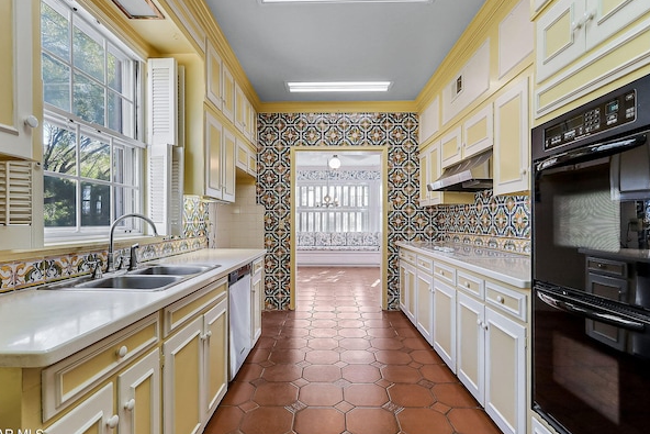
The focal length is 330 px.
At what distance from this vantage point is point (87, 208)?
74.4 inches

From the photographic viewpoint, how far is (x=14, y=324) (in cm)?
91

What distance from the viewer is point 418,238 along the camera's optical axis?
437cm

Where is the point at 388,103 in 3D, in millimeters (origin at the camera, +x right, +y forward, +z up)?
(807, 4314, 1449)

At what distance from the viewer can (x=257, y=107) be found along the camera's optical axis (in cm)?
426

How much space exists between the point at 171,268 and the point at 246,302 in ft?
2.35

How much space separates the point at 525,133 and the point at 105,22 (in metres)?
2.54

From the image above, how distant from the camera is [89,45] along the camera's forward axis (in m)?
1.88

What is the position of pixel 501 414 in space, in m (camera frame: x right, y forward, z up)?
(0.95, 1.80, -1.06)

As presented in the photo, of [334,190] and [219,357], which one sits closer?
[219,357]

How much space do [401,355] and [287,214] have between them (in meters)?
2.26

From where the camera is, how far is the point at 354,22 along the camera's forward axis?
2594mm

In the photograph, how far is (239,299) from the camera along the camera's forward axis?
2462mm

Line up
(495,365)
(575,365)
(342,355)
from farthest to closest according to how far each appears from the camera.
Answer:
1. (342,355)
2. (495,365)
3. (575,365)

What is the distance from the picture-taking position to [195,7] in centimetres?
229

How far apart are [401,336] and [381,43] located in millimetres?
2742

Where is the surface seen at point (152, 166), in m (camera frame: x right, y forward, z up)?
(-1.21, 2.31, 0.35)

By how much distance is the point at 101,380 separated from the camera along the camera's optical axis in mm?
952

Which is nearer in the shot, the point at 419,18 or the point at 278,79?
the point at 419,18

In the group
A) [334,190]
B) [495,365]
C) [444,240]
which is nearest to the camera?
[495,365]

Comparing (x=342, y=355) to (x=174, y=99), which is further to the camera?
(x=342, y=355)

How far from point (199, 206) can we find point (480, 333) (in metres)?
2.56

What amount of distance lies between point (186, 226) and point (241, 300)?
869 millimetres
